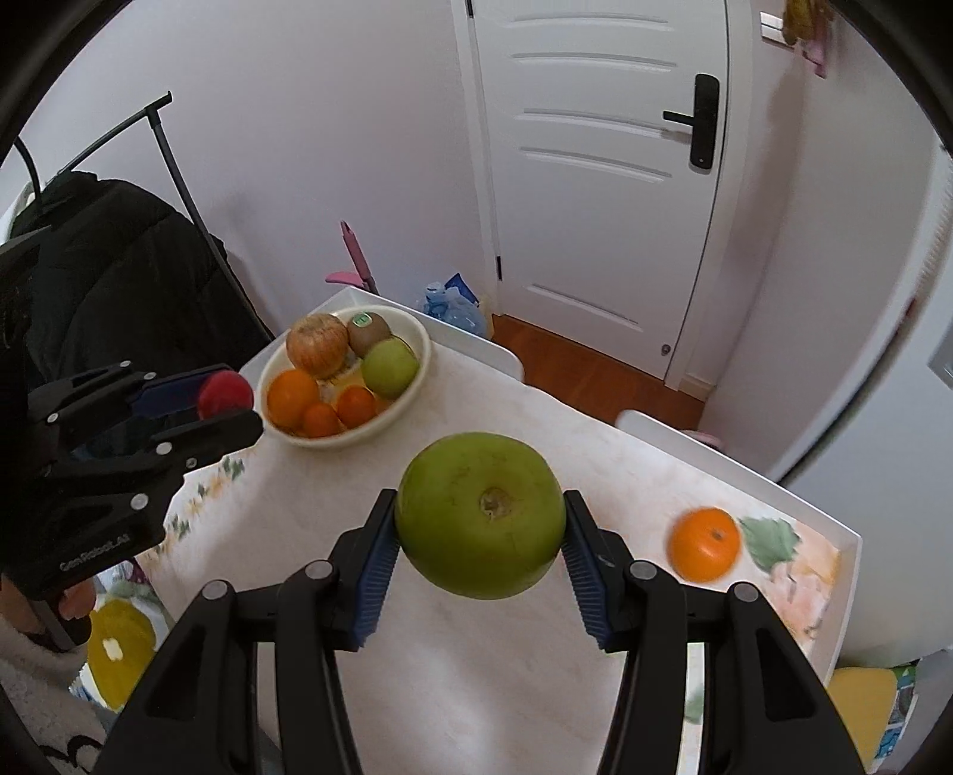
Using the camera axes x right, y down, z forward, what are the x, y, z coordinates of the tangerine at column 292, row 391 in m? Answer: (-0.176, -0.014, 0.317)
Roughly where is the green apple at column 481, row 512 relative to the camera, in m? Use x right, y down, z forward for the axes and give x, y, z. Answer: (0.001, 0.027, 0.090)
